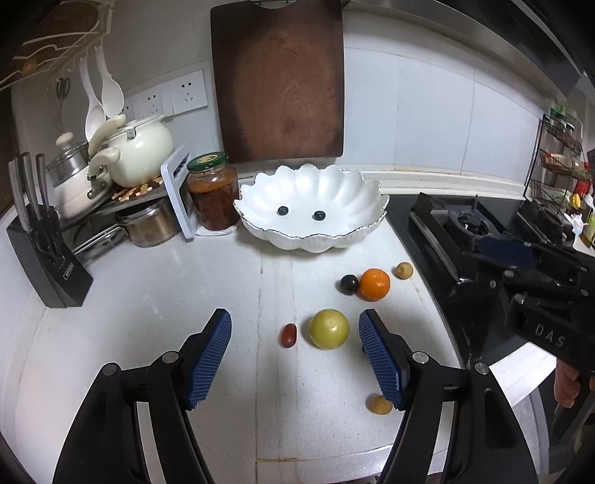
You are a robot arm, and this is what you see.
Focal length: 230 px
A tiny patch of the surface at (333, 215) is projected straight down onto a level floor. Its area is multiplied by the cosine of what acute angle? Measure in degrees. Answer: 2
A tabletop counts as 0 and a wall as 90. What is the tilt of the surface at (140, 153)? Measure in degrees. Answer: 84
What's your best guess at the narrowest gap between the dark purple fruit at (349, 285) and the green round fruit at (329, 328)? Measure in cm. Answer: 6.0
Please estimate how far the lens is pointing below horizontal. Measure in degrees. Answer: 39
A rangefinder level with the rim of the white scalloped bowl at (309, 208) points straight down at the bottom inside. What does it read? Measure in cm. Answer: 6.0
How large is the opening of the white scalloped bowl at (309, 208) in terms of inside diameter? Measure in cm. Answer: 27.0
